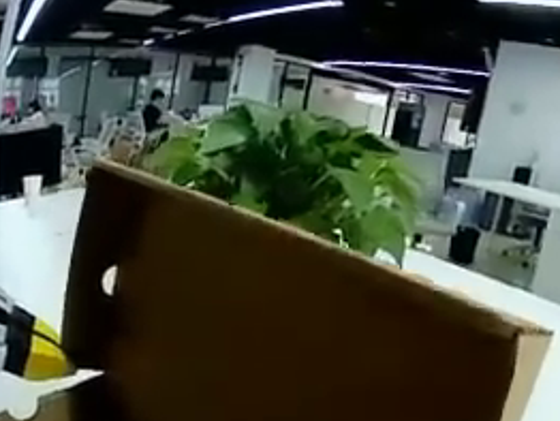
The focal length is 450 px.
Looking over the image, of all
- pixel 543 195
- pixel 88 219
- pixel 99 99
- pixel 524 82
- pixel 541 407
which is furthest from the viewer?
pixel 99 99

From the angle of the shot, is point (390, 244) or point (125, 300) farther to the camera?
point (390, 244)

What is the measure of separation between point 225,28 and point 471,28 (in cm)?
348.1

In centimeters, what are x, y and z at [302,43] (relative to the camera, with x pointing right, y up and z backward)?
(16.1, 241.1, -630.0)

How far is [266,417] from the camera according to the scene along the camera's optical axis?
0.620 ft

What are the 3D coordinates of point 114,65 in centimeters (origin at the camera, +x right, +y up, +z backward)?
(-262.6, 218.1, -623.7)

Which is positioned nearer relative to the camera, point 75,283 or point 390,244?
point 75,283

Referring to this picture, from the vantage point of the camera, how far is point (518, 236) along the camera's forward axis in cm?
373.0

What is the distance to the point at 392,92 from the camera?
5827 mm

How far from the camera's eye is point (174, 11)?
5.789 meters

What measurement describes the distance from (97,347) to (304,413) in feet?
0.735

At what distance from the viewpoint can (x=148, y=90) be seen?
6458 millimetres

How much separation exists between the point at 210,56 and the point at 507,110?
171.10 inches

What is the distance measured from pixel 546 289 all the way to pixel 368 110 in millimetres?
3865

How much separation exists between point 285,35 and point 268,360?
664.1cm

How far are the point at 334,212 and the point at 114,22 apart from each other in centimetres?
659.2

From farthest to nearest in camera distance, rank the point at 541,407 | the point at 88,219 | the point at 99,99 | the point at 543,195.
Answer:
the point at 99,99, the point at 543,195, the point at 541,407, the point at 88,219

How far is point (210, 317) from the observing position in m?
0.229

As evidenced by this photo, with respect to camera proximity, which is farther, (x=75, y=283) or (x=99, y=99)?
(x=99, y=99)

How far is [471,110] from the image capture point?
209.96 inches

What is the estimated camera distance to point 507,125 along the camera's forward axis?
4.827 metres

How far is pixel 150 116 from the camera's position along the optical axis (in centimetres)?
599.5

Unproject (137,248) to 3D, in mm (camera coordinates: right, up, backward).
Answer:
(-101, -22, -306)
